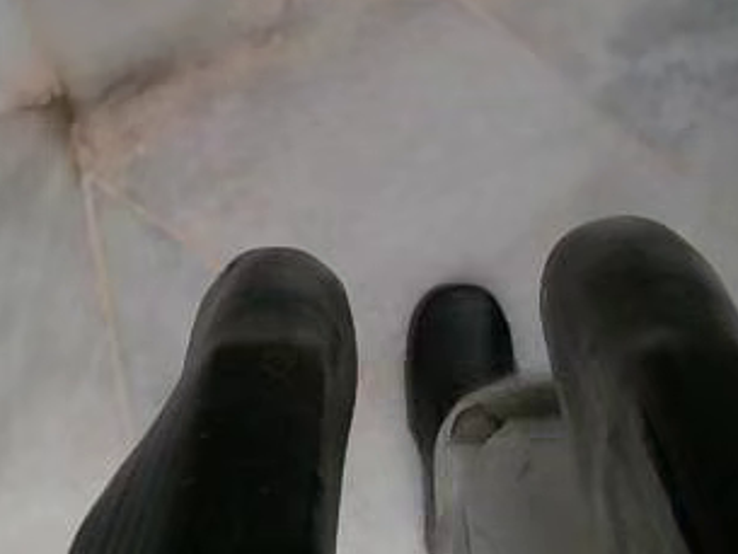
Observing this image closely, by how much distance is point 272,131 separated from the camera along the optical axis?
635mm

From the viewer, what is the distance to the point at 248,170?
63.7 centimetres

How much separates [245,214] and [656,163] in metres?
0.27

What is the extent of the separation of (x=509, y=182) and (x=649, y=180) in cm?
9.4

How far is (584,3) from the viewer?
0.64 metres

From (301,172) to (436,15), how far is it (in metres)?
0.14

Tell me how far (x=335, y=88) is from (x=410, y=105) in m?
0.05

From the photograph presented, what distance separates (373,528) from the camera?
0.66m

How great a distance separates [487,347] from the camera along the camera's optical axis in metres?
0.62

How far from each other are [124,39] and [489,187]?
10.07 inches

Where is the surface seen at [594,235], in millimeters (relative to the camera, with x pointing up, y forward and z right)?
(4, 101, 23)

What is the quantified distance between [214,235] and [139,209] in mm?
52

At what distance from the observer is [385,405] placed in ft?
2.14

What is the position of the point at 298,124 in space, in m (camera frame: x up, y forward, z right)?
(0.100, 0.635, -0.045)

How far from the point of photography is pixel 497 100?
0.64 m

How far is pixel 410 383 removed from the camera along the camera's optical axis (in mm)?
642

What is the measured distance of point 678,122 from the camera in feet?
2.11

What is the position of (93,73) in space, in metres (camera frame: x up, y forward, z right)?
(0.132, 0.629, -0.177)
